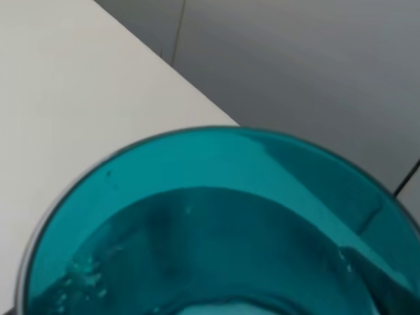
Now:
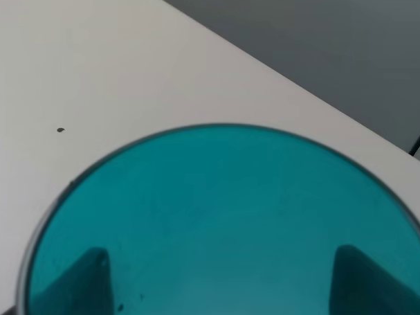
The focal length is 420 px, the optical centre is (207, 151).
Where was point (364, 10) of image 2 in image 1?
[342, 108]
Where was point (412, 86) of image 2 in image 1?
[373, 171]
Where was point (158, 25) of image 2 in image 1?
[183, 103]
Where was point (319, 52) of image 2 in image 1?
[304, 131]
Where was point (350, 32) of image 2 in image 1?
[330, 122]
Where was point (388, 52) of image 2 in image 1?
[357, 143]
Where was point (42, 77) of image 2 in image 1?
[97, 139]
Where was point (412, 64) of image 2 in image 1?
[375, 154]
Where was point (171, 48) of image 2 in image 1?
[192, 123]
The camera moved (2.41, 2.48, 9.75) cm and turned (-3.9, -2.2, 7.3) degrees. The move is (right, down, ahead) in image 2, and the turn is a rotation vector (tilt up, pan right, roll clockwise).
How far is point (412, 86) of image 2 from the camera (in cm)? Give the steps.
Match in image 1: (373, 171)
Lens distortion: small
Without the rotation = (373, 171) rotated by (3.9, 2.2, -7.3) degrees = (391, 120)
Disparity in y = 120 - 86 = 34 px
Pixels from centre = 120 - 151 = -31 px
Depth = (focal length * move down - pixels from centre * move ahead) / disparity = (420 * 2.48 - (-31) * 9.75) / 34 = (1041.6 - (-302.25)) / 34 = 1343.85 / 34 = 39.5 cm
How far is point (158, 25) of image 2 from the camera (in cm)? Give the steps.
Match in image 1: (183, 103)
Lens distortion: small
Without the rotation = (183, 103) rotated by (3.9, 2.2, -7.3) degrees = (191, 76)
Disparity in y = 76 - 25 = 51 px
Pixels from centre = 76 - 151 = -75 px
Depth = (focal length * move down - pixels from centre * move ahead) / disparity = (420 * 2.48 - (-75) * 9.75) / 51 = (1041.6 - (-731.25)) / 51 = 1772.85 / 51 = 34.8 cm
